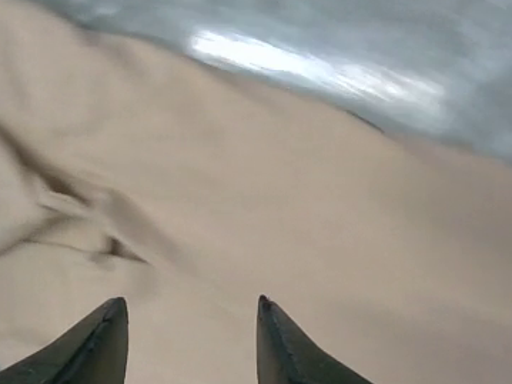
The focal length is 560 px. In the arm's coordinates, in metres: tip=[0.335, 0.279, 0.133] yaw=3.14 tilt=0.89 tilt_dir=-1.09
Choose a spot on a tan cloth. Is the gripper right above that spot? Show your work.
Tan cloth: pixel (47, 169)
Where the gripper would land: (333, 259)
Offset right in the image ~ -0.157 m
Offset up in the image ~ 0.042 m
Image right, in the arm's axes = (cos(yaw), sin(yaw)) = (cos(3.14), sin(3.14)) = (-1.000, 0.002)
Image up, in the arm's axes = (-sin(yaw), cos(yaw)) = (-0.002, -1.000)
Move = offset right * image right + offset up * image up = -0.157 * (-1.000, 0.002) + 0.042 * (-0.002, -1.000) = (0.157, -0.042) m
Target = tip + move = (0.335, 0.279) + (0.157, -0.042) = (0.492, 0.237) m
Distance to move = sqrt(0.157**2 + (-0.042)**2) = 0.163 m
Lined up (within 0.02 m)? 0.163 >= 0.02, so no
